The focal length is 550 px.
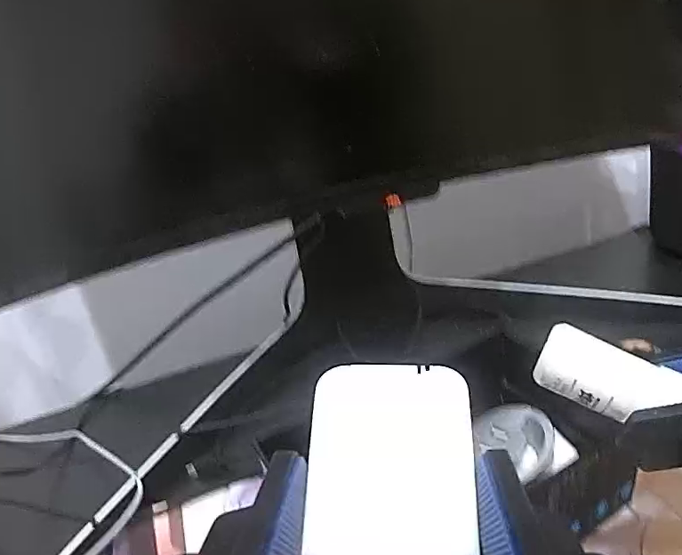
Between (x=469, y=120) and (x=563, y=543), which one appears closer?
(x=563, y=543)

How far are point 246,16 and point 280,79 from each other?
0.134 ft

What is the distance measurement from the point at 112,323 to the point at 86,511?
32.5 cm

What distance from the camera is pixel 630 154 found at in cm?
76.7

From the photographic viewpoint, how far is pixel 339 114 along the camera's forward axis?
0.988ft

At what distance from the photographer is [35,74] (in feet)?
0.804

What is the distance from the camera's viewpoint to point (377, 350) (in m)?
0.482

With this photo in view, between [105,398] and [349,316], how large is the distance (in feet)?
0.840

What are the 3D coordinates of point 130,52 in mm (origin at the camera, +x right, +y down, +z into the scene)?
(-113, -120, 258)

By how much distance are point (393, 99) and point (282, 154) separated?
0.236 feet

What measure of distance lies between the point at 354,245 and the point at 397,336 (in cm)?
9.3

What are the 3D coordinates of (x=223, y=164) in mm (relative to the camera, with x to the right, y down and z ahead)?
(-65, -63, 292)

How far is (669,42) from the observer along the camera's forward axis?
34.3 centimetres

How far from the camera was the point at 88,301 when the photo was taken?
24.36 inches

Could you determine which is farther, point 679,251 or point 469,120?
point 679,251

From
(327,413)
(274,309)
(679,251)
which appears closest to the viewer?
(327,413)

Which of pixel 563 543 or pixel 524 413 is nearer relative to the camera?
pixel 563 543

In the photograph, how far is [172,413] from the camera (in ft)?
1.488

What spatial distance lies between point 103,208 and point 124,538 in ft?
0.701

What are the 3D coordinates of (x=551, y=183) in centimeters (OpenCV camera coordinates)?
(30.0, -14.0, 73.8)

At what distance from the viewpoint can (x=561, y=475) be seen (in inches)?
8.54

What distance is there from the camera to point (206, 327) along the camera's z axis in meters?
0.674

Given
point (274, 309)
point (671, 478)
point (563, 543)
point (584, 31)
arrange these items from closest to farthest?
point (563, 543), point (671, 478), point (584, 31), point (274, 309)
